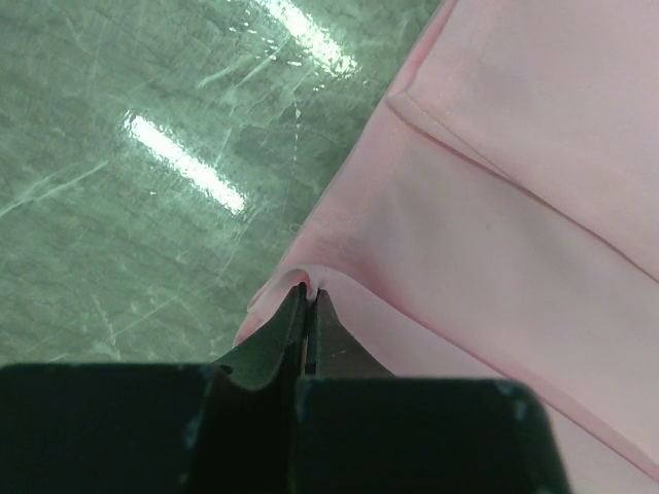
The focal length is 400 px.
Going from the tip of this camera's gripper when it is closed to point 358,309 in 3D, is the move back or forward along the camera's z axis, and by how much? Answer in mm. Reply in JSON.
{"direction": "forward", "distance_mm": 34}

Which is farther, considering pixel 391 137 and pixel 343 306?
pixel 343 306

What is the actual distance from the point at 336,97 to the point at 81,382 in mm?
144

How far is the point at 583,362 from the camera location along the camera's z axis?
20.0 cm

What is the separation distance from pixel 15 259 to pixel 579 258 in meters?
0.252

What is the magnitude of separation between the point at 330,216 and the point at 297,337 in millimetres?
81

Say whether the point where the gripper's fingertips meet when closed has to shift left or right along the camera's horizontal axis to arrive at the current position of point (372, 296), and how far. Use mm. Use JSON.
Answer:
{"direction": "right", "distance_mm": 26}

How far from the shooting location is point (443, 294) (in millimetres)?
183

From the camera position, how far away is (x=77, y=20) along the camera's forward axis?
146 mm

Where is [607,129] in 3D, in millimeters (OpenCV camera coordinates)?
(115, -50, 164)

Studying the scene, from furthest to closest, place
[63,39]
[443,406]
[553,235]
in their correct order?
1. [553,235]
2. [63,39]
3. [443,406]

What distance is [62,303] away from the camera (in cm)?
18.3

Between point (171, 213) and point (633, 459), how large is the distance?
27.8 cm

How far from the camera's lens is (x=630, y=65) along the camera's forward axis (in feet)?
0.512

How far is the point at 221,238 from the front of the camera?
0.573ft

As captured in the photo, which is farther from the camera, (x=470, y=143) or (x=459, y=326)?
(x=459, y=326)

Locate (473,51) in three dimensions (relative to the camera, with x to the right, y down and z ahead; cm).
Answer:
(5.6, -7.6, 15.3)

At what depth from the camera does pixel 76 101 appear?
6.10 inches

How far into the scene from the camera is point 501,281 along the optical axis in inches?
7.19

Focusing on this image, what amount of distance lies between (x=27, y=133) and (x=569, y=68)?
216mm

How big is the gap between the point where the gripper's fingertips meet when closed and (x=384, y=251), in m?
0.043

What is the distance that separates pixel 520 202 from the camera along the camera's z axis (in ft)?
0.559

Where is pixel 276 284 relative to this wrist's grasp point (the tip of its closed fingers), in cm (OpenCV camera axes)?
(-1.7, -0.2, 3.1)

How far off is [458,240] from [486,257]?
0.053ft

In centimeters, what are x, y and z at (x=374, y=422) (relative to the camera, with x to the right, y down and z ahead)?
(0.4, 1.3, 3.1)

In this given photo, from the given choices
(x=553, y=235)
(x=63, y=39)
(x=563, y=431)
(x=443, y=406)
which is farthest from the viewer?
(x=563, y=431)
